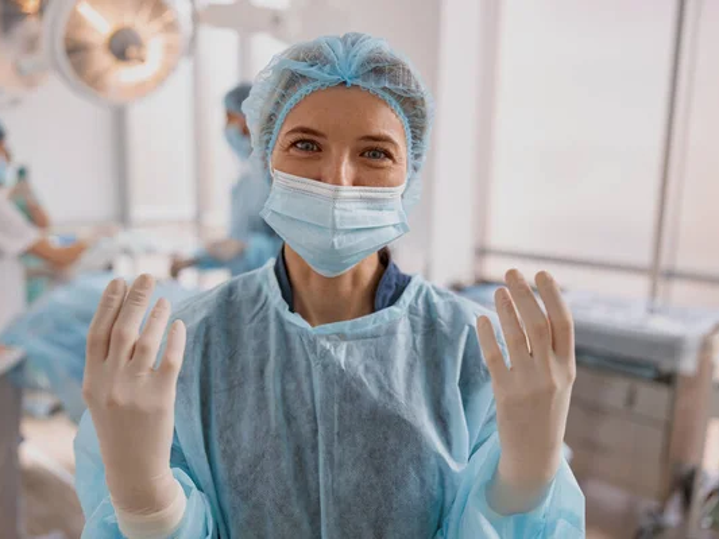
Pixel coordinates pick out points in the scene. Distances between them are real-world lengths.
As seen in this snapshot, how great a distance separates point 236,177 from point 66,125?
2.43 m

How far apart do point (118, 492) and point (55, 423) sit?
3.17 metres

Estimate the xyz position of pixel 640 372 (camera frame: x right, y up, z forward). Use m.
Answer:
(1.03, -0.38, 2.23)

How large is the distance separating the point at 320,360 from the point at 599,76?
267 cm

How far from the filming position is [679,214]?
110 inches

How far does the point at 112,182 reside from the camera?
4879 millimetres

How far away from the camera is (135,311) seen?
0.71 m

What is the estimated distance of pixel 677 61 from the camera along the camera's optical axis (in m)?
2.05

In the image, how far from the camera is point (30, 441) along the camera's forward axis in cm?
325

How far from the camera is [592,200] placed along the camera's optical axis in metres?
3.09

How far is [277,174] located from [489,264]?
288 centimetres

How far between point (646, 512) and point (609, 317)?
0.75 m

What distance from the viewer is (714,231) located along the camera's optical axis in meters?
2.71

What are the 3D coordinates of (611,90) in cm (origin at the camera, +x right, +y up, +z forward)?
(121, 86, 293)

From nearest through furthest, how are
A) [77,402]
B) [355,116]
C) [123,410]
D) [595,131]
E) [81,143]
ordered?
[123,410] < [355,116] < [77,402] < [595,131] < [81,143]

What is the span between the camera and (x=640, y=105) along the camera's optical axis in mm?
2849

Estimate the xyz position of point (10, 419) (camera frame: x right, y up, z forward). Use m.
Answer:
(-1.29, -0.56, 2.24)

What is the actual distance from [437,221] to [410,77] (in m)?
1.51

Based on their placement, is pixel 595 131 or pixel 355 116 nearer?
pixel 355 116

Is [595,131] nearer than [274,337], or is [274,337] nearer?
[274,337]

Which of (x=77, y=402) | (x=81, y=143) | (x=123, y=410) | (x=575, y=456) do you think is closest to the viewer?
(x=123, y=410)

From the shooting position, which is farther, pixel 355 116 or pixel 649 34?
pixel 649 34

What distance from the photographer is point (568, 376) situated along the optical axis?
28.5 inches
